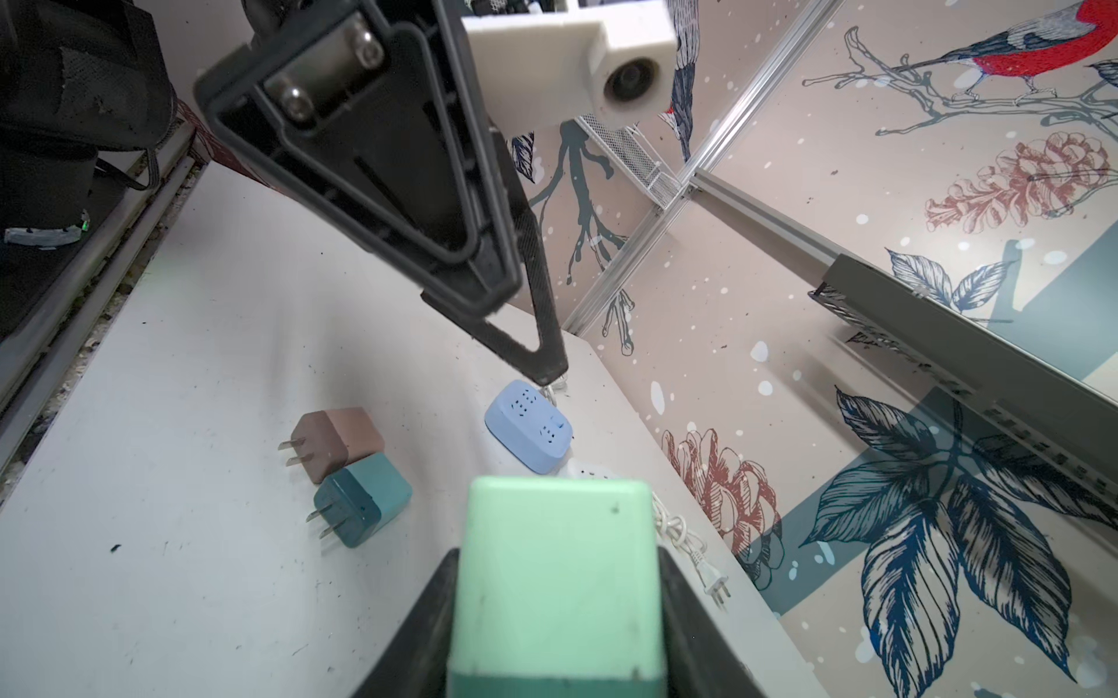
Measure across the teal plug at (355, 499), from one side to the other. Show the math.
True size ≈ 4.3 cm
Edge pixels: (334, 473), (378, 528)
Size in pixels = √((378 - 334)² + (528 - 473)²) = 70 px
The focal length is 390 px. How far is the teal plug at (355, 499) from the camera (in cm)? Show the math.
Depth = focal length · true size / size in pixels = 390 · 4.3 / 70 = 24.0 cm
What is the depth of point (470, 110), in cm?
9.4
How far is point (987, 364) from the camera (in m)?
0.374
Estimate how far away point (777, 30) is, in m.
0.749
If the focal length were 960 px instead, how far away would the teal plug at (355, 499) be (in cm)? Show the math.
Depth = focal length · true size / size in pixels = 960 · 4.3 / 70 = 59.0 cm
